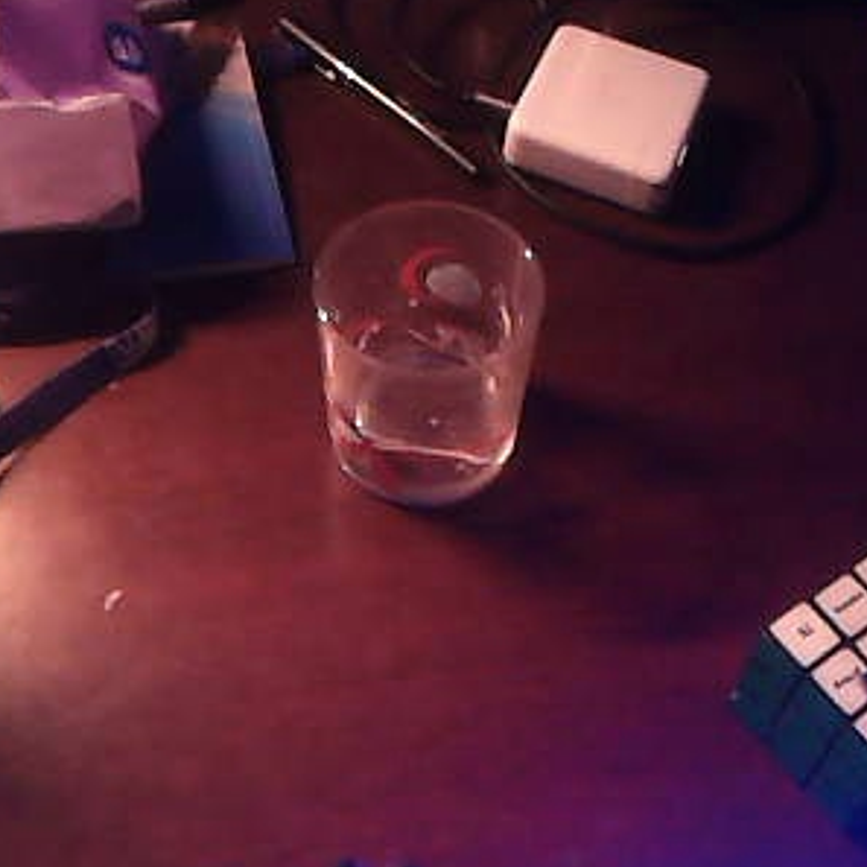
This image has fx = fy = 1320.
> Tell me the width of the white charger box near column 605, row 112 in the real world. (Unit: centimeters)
7.7cm
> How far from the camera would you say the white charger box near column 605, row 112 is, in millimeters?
601mm
